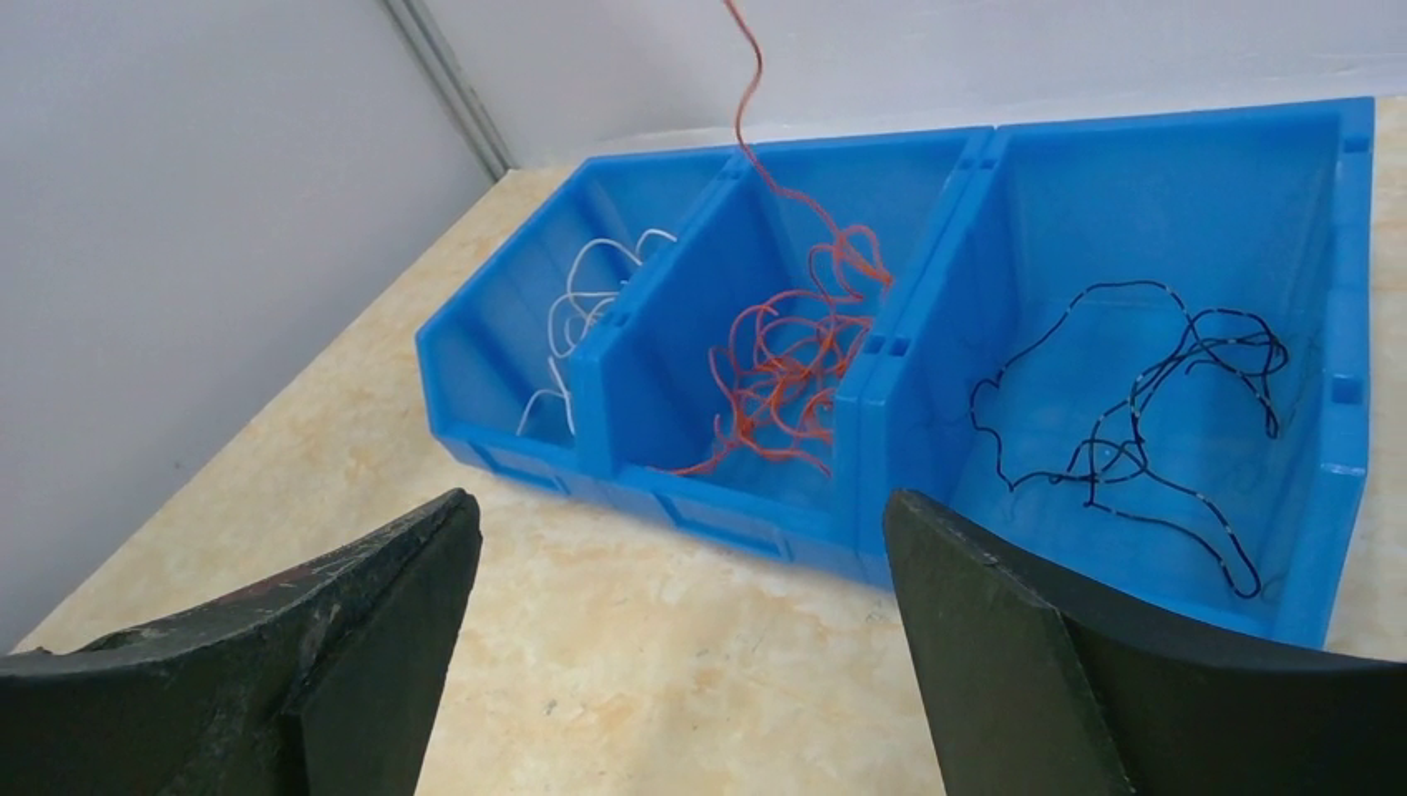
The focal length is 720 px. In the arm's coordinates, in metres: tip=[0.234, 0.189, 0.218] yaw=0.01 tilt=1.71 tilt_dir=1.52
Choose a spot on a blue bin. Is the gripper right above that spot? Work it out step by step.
Blue bin: pixel (1208, 203)
Spot straight below the gripper: below the image
Error right in the image ≈ 0.222 m
Error up in the image ≈ 0.224 m
Image right, in the arm's axes = (cos(yaw), sin(yaw)) = (cos(0.01), sin(0.01)) = (1.000, 0.010)
Image up, in the arm's axes = (-sin(yaw), cos(yaw)) = (-0.010, 1.000)
Move = error right × image right + error up × image up = 0.222 × (1.000, 0.010) + 0.224 × (-0.010, 1.000) = (0.220, 0.226) m
Goal = tip + move = (0.234, 0.189) + (0.220, 0.226) = (0.454, 0.415) m
Length of the move = √(0.220² + 0.226²) = 0.315 m
Lined up (within 0.02 m)? 0.315 ≥ 0.02, so no
